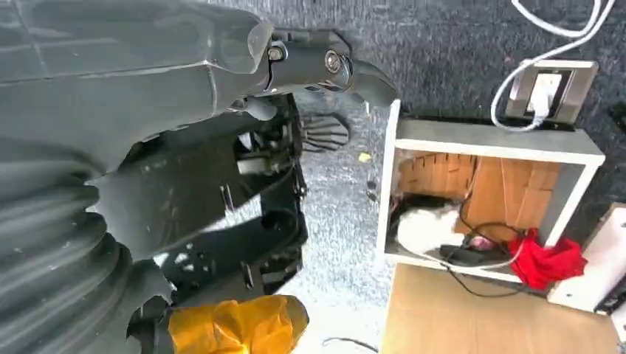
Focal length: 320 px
The camera depth at the point at (x=376, y=132) is 86.1 cm.
From the camera's viewpoint, the farther of the point at (x=593, y=17) and the point at (x=449, y=241) is the point at (x=449, y=241).
Of the point at (x=197, y=161) and the point at (x=588, y=189), the more distant from the viewpoint is the point at (x=588, y=189).
The distance between the camera and the point at (x=383, y=204) comes out to 80.2 cm.
Measured from the camera, the point at (x=464, y=87) is 72.3 cm away.
The real-world distance between the point at (x=197, y=161) and the point at (x=464, y=87) is approximately 64.9 cm.
